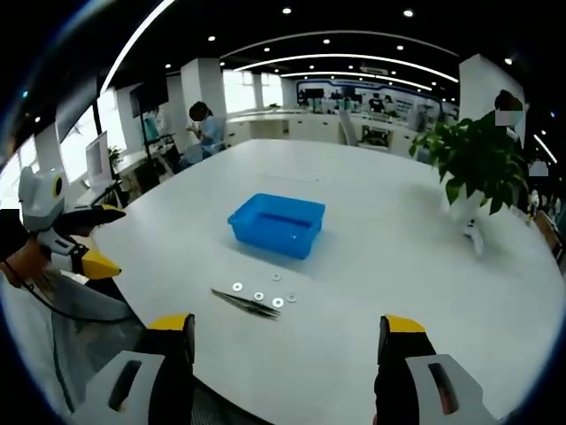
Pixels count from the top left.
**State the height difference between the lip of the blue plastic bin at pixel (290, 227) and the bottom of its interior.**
4.9 centimeters.

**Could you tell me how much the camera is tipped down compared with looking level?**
34 deg.

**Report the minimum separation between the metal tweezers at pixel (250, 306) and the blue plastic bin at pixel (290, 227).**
10.3 centimeters.

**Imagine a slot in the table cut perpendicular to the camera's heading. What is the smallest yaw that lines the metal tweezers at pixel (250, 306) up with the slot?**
19 deg.

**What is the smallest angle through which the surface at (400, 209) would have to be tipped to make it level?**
0 deg.

